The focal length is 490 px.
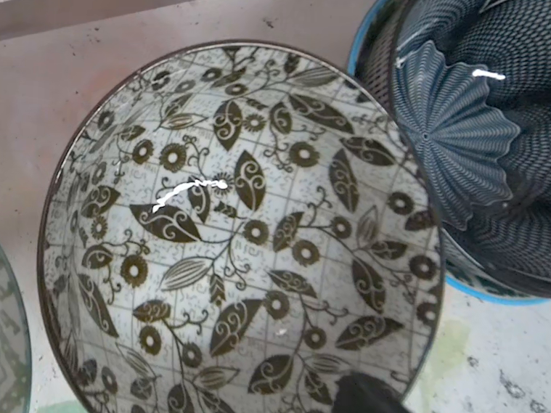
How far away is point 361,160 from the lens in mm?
177

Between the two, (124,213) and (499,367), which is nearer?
(124,213)

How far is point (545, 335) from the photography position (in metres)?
0.303

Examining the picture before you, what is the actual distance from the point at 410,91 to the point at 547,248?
0.073 m

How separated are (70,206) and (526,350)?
0.239 metres

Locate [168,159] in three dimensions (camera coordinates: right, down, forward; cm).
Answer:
(-3.9, -1.6, 18.0)

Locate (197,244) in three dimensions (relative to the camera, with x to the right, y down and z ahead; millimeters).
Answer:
(-30, 14, 193)

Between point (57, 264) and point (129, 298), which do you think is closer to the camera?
point (57, 264)

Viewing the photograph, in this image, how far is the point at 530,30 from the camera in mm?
240

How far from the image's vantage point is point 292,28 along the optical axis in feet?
0.821

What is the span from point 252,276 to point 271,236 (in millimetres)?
16

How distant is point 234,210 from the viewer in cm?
19.7

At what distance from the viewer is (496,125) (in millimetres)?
259

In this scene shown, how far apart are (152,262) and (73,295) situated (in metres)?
0.044

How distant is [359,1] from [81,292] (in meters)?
0.201

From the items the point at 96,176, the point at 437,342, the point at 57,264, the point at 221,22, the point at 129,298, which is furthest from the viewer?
the point at 437,342

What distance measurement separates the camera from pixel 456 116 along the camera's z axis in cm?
25.6

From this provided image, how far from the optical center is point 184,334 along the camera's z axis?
0.184m

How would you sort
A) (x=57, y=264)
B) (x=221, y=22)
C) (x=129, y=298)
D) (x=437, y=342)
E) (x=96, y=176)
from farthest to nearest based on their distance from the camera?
(x=437, y=342) → (x=221, y=22) → (x=129, y=298) → (x=96, y=176) → (x=57, y=264)

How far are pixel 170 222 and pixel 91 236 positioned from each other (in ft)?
0.115

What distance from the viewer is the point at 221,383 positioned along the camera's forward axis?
180 millimetres

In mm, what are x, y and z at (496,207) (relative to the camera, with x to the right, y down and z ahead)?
(85, -2, 250)
